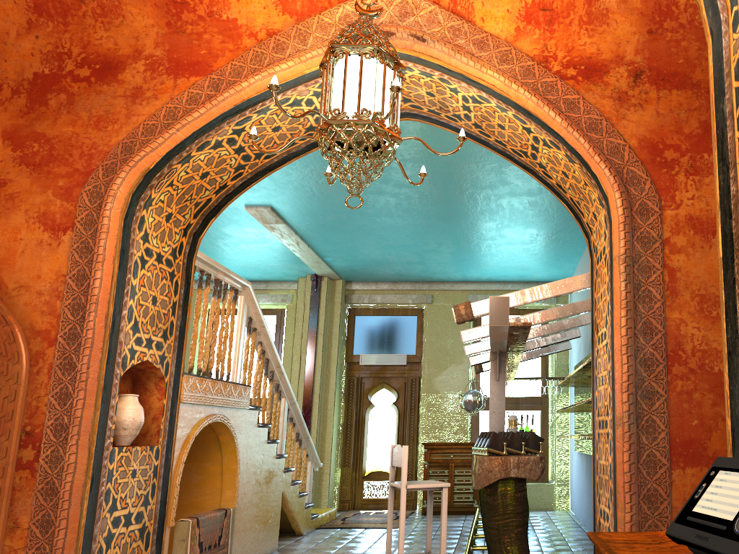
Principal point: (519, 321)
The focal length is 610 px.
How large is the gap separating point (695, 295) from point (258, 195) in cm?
588

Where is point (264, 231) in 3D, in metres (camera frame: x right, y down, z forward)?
(-3.83, -1.34, 9.24)

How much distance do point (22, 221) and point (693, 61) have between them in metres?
5.06

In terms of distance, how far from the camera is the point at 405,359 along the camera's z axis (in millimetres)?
12124

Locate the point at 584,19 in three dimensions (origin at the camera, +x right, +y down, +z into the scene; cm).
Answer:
(48, -231, 471)

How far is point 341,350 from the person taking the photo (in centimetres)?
1205

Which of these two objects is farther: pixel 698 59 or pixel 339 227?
pixel 339 227

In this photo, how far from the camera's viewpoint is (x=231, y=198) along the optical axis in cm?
559

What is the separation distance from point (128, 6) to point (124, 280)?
2.05m

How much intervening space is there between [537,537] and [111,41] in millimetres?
7341

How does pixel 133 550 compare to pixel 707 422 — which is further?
pixel 133 550

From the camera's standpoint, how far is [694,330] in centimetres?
439

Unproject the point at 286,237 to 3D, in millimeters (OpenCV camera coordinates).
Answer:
(-3558, -1273, 9385)

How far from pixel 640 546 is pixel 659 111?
3534 millimetres

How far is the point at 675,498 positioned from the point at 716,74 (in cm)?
283

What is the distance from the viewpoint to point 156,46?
183 inches

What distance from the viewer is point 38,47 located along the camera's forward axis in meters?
4.61

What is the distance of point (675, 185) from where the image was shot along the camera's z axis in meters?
4.59

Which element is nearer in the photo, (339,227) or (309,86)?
(309,86)

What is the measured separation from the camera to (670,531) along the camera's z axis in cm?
185

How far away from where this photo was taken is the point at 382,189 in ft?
25.1

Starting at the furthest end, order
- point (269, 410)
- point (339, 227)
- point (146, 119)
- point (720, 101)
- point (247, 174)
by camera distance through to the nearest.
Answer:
point (339, 227) > point (269, 410) > point (247, 174) > point (146, 119) > point (720, 101)

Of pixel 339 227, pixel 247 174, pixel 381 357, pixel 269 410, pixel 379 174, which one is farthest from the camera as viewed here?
pixel 381 357
